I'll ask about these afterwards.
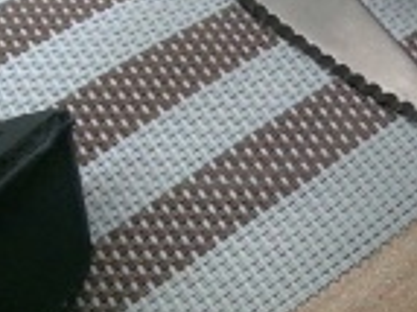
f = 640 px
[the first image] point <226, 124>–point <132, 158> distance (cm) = 1.6
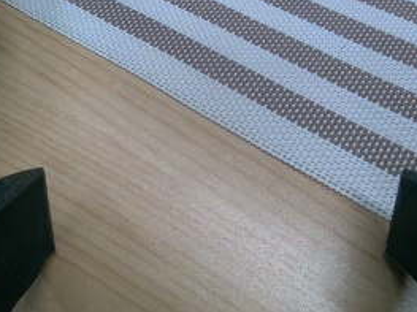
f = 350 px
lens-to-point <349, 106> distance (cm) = 11.9
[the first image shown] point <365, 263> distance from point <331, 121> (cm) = 2.4
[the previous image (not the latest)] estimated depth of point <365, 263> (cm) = 9.2
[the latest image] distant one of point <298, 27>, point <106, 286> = point <298, 27>
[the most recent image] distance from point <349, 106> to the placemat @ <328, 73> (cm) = 1.5
